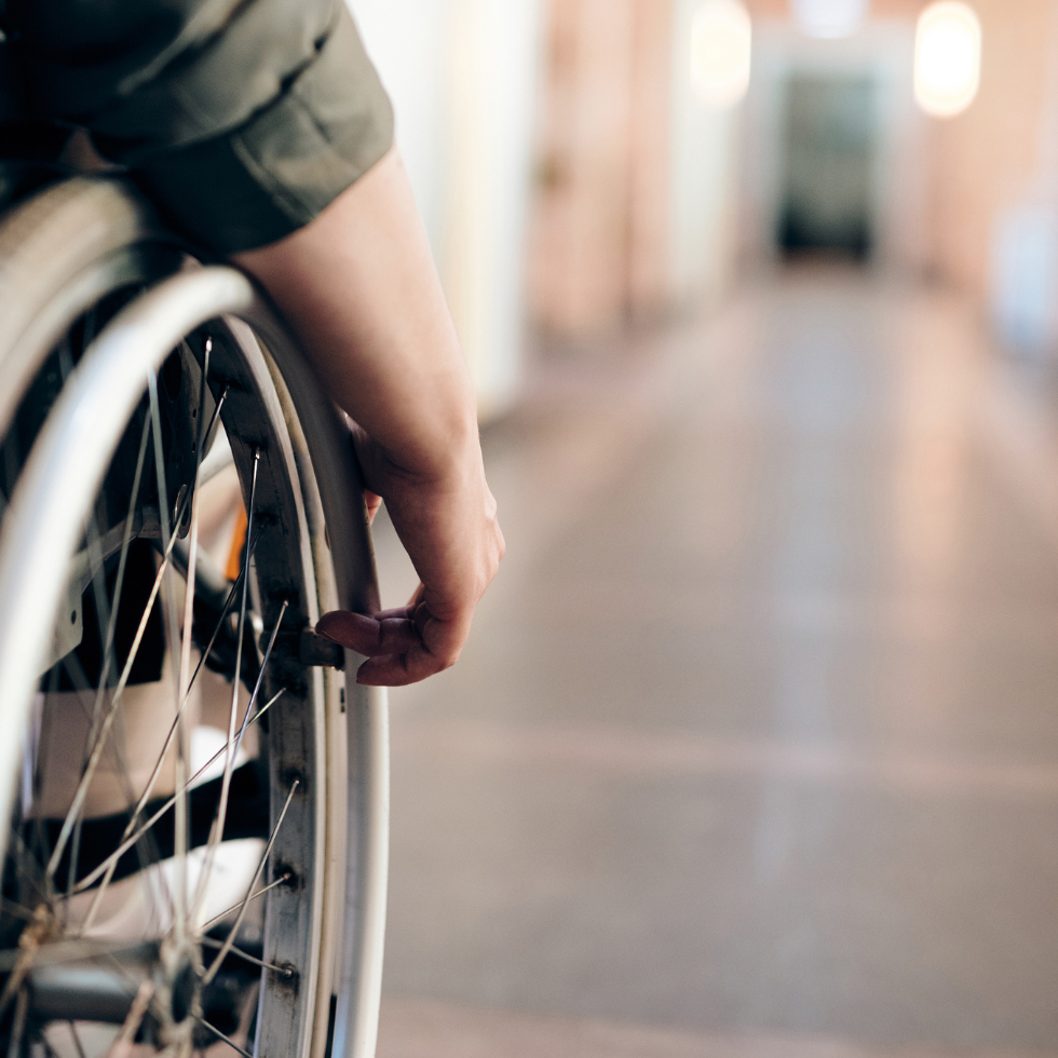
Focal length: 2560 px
Q: In this photo, does the wheel spoke at pixel [184, 652] lie less than 30 inches from the point the shot was taken from?
A: No.
Q: In this photo, does the spot at pixel [113, 12] lie less than 76 inches from the point the shot was taken from?
A: Yes.
Q: In this photo, does the spot at pixel [393, 282] lie less than 100 inches from the point the shot was taken from?
A: Yes.
